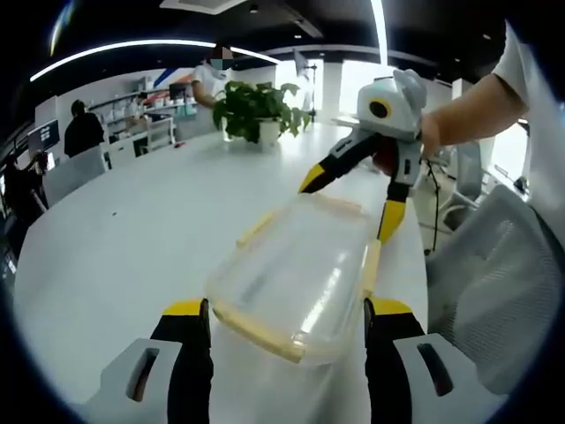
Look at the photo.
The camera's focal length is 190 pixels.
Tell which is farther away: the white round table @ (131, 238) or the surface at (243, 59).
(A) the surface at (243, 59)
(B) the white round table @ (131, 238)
(A)
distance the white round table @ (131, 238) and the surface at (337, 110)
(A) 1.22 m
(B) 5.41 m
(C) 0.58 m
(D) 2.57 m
(B)
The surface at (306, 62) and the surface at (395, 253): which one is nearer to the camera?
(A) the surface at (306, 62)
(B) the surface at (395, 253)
(B)
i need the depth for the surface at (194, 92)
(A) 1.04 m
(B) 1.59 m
(A)
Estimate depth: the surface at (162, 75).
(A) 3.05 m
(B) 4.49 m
(A)
